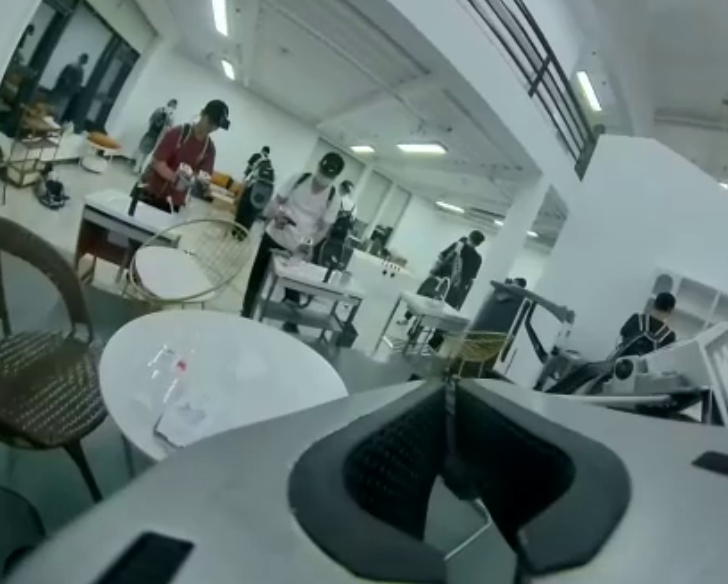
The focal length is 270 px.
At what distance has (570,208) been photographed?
2.635 metres

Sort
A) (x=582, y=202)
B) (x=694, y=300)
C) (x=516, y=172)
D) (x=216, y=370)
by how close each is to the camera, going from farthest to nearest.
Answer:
(x=516, y=172)
(x=582, y=202)
(x=694, y=300)
(x=216, y=370)

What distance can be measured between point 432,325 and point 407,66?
262.5cm

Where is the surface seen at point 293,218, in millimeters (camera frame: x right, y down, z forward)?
(-553, -542, 2071)

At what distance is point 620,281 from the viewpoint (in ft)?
6.540

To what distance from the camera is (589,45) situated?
1.884 metres

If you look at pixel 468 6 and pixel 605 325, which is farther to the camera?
pixel 605 325

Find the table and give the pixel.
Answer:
(256, 363)

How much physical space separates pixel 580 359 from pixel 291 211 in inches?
114.78

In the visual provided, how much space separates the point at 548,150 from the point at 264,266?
9.625 feet

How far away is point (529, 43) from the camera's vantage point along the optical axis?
1.631 meters

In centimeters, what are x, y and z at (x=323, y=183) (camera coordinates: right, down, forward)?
(-33.2, -80.8, 198.8)

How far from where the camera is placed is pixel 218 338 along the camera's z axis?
2.133 ft

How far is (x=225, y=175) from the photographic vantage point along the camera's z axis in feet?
18.433

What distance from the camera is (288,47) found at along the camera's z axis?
9.210 ft

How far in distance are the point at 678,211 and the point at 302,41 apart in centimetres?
481.0

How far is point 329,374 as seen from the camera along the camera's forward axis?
27.32 inches

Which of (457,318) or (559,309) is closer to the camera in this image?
(559,309)
